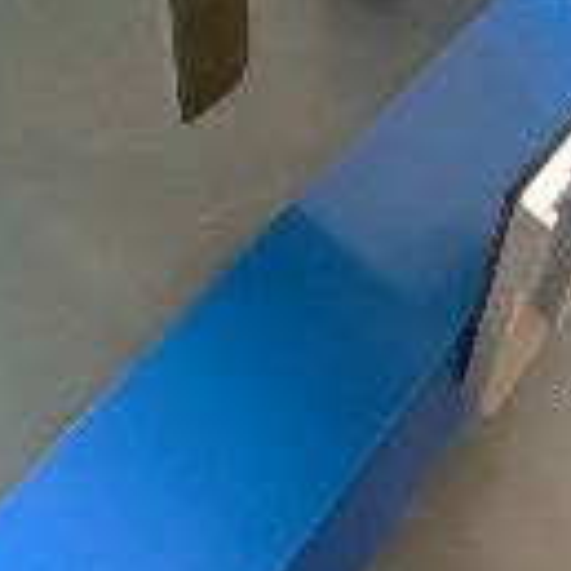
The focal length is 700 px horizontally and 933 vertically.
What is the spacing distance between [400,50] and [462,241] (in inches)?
3.44

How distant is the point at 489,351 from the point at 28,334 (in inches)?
4.17

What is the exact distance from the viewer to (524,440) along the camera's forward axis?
0.147 metres

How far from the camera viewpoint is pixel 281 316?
0.444ft

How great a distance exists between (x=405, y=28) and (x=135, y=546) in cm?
16.0

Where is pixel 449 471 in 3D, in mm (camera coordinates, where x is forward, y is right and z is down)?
(144, 34, 29)

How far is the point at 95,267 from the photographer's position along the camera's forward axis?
176 mm

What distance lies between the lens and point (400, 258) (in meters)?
0.144

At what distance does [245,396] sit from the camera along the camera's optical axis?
0.126m

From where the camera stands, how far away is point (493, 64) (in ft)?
0.582

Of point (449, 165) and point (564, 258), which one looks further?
point (449, 165)

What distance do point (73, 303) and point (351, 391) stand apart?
7.8 centimetres

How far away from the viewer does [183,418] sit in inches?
4.85

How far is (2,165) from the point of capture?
0.197 m

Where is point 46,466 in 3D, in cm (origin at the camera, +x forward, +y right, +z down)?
(11.8, -4.1, 2.3)

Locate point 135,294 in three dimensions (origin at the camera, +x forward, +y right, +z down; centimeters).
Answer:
(17.1, -3.7, 0.2)

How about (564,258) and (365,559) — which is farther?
(365,559)

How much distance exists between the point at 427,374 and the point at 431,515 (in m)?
0.025

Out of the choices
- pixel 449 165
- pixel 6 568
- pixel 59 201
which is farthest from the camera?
pixel 59 201

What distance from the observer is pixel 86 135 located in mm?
203

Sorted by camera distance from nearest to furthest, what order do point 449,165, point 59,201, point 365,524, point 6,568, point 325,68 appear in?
point 6,568, point 365,524, point 449,165, point 59,201, point 325,68

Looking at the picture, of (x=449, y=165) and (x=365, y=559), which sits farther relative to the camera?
(x=449, y=165)
